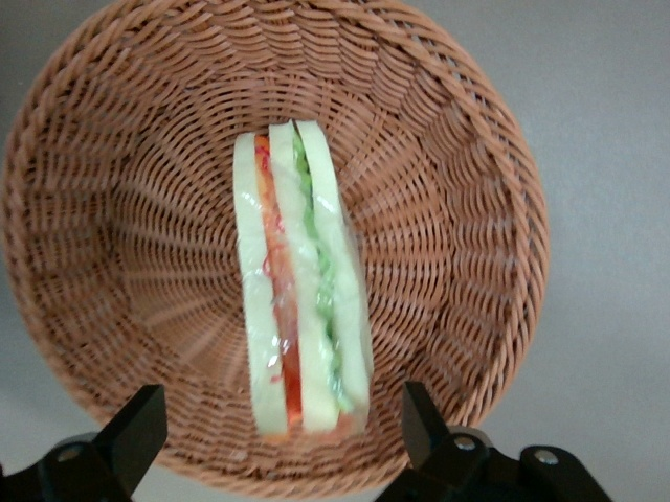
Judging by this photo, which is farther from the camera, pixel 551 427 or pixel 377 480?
pixel 551 427

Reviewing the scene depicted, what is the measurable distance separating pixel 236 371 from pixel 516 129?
8.91 inches

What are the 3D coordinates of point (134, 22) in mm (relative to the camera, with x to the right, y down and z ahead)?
(-94, -108, 186)

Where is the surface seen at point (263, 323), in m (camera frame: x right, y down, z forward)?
(-0.029, 0.027, 0.160)

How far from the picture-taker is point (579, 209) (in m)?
0.246

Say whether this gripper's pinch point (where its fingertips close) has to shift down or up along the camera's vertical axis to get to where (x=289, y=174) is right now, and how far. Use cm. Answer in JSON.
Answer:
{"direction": "up", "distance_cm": 9.2}

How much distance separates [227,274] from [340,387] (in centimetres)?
13.1

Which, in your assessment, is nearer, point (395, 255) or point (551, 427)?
point (395, 255)

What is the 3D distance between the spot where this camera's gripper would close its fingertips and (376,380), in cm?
11.9

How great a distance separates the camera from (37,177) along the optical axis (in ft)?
0.712

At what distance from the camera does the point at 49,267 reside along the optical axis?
0.237 meters

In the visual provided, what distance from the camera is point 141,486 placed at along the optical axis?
33.4cm

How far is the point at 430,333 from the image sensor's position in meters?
0.258

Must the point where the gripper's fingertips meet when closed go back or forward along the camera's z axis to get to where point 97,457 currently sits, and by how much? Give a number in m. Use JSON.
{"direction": "back", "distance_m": 0.061}

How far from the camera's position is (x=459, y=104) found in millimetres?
182

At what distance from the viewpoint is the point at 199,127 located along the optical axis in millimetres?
236

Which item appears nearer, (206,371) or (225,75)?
(225,75)

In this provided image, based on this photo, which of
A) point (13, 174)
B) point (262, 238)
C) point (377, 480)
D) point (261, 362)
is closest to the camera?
point (261, 362)

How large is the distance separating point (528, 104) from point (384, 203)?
0.101 metres

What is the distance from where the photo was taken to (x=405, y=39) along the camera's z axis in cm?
17.5

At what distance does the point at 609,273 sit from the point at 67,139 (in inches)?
12.90

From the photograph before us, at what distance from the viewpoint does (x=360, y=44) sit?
0.193 meters

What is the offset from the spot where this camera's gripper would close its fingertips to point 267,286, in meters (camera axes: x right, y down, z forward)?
(-0.017, -0.040, 0.003)

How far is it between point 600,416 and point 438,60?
0.869 feet

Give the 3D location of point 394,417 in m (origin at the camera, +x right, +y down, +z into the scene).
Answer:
(0.035, 0.102, 0.254)

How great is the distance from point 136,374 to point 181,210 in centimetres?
11.4

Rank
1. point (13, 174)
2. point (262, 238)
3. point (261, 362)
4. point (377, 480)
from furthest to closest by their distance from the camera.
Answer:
point (377, 480) > point (13, 174) > point (262, 238) > point (261, 362)
